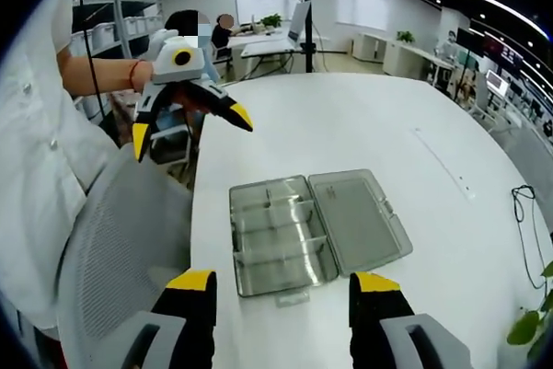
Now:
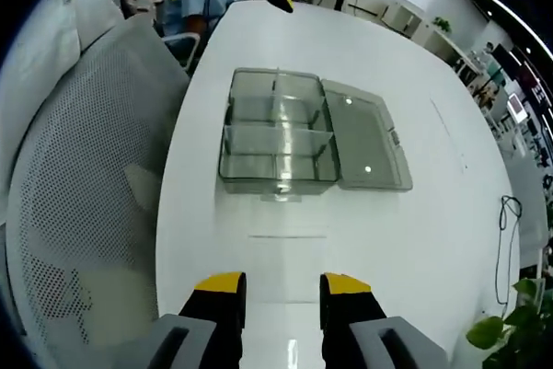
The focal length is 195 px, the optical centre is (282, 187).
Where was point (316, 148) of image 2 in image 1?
[317, 246]
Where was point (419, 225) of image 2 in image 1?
[428, 276]
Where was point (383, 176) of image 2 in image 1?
[384, 248]
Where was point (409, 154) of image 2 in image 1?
[407, 211]
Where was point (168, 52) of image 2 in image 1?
[165, 175]
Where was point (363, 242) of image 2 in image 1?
hidden
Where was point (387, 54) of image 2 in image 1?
[365, 106]
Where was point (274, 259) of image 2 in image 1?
[299, 344]
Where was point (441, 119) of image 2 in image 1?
[431, 152]
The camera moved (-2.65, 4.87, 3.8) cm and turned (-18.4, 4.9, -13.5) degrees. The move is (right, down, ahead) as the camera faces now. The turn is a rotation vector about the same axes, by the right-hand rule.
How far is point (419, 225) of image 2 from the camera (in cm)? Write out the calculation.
In image 1: (428, 276)
Lens distortion: too large to triangulate
Depth by eye ≈ 23.5 cm
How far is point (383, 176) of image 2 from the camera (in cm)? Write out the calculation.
In image 1: (384, 248)
Lens distortion: too large to triangulate
Depth by eye ≈ 22.3 cm
